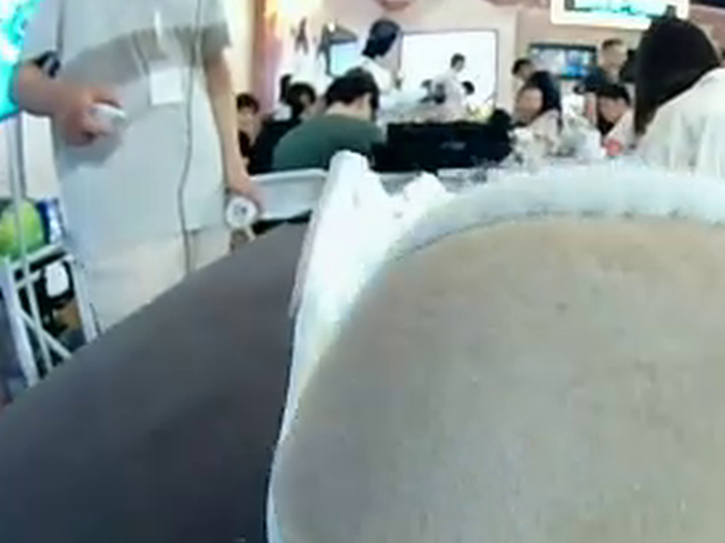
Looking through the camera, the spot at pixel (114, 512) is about 20.9 cm away.
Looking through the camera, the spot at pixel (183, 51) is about 108.4 cm away.
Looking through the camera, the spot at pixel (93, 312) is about 85.3 cm away.
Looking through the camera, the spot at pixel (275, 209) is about 184.2 cm away.
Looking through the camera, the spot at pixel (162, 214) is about 104.1 cm away.
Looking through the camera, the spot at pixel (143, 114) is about 100.5 cm away.
